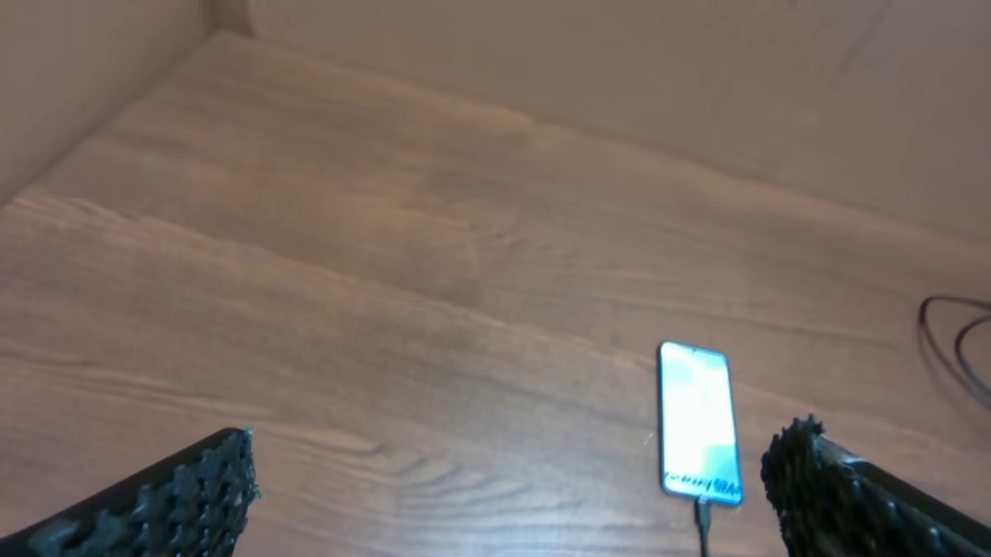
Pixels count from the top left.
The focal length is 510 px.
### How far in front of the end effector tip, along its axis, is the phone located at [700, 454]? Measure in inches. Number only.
11.2

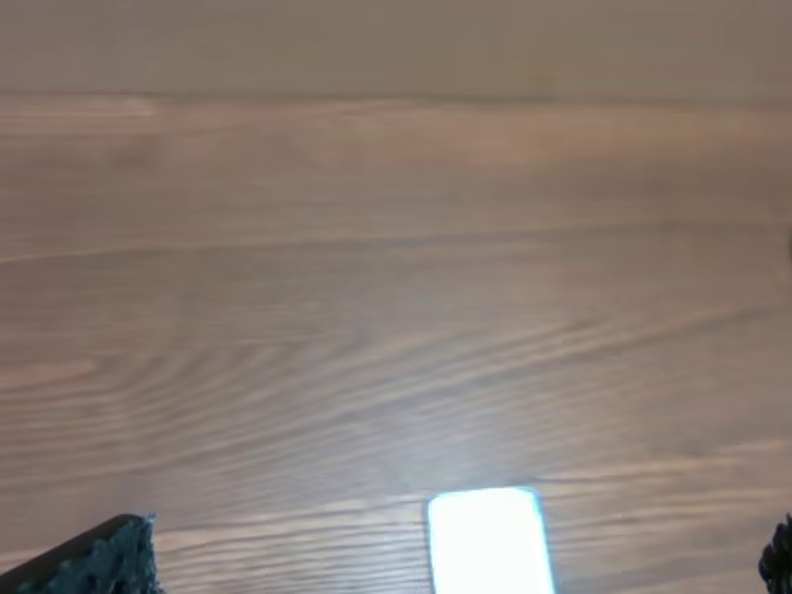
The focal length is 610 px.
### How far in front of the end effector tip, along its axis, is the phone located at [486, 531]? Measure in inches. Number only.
9.1

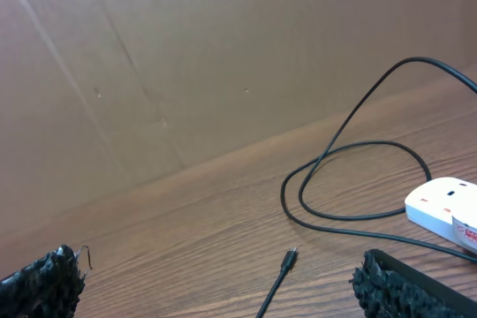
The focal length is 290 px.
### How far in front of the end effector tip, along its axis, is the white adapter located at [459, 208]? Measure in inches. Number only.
5.4

